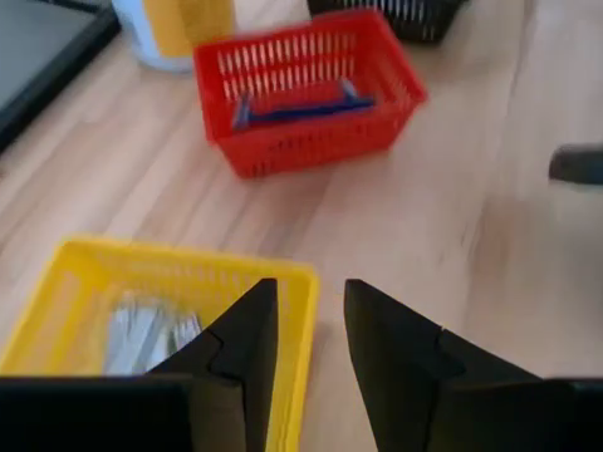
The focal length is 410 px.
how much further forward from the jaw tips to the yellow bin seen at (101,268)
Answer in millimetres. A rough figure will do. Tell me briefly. Close to 127 millimeters.
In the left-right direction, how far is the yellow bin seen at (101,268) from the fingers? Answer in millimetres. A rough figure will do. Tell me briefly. Just about 117 millimeters to the left.
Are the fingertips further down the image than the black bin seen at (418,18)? Yes.
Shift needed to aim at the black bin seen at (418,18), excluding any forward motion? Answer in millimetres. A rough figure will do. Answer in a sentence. Move the gripper 117 millimeters to the right and 111 millimeters up.
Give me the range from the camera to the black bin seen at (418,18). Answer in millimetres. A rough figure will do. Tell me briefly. Depth: 363 millimeters.
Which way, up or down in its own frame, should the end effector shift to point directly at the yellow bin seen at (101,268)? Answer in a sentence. In the tool frame, pointing straight at the yellow bin seen at (101,268) requires the gripper to move down.
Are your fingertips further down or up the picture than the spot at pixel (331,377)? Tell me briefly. In the picture, the fingertips appear further up.
